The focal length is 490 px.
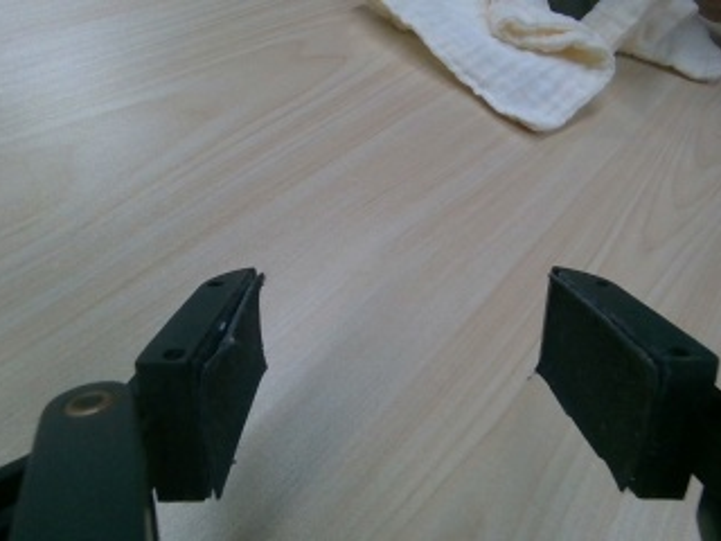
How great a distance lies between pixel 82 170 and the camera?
17.4 centimetres

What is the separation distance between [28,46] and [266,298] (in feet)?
0.516

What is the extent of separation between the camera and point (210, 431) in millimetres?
71

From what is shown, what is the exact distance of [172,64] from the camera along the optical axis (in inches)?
8.49

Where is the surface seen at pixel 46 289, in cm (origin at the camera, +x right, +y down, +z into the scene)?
(-9.6, 0.6, 14.8)

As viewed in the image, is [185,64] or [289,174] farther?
[185,64]

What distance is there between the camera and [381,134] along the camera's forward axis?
0.217m

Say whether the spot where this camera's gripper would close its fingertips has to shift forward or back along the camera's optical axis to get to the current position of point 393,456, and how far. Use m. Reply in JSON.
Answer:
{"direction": "forward", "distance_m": 0.027}

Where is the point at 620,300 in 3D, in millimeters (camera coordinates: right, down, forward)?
(45, 5, 85)

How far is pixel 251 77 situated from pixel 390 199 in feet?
0.292

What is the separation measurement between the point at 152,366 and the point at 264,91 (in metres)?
0.178

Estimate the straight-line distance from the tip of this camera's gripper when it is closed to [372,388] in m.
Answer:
0.047

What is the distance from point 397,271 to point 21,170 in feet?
0.450

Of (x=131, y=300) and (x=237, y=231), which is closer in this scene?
(x=131, y=300)

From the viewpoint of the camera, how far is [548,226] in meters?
0.205

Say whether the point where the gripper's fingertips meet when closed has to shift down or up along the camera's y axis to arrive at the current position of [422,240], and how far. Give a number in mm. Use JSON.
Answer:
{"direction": "up", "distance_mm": 19}

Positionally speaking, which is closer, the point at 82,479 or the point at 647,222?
the point at 82,479

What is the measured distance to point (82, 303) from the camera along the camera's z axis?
0.484 ft

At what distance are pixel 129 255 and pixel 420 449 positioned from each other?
0.111m

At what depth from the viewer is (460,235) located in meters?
0.193

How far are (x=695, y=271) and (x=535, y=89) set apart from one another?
0.119 metres

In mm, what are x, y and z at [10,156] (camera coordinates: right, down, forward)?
(-125, -40, 171)

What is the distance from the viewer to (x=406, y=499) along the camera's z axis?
5.30 inches

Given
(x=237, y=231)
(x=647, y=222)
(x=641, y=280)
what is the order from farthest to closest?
(x=647, y=222)
(x=641, y=280)
(x=237, y=231)

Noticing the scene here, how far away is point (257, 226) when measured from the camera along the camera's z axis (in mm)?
176

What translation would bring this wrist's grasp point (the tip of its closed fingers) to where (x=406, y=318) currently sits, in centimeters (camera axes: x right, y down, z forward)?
(0.7, 0.9, 5.3)

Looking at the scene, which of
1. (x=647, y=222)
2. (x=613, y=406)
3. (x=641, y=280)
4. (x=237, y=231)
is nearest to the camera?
(x=613, y=406)
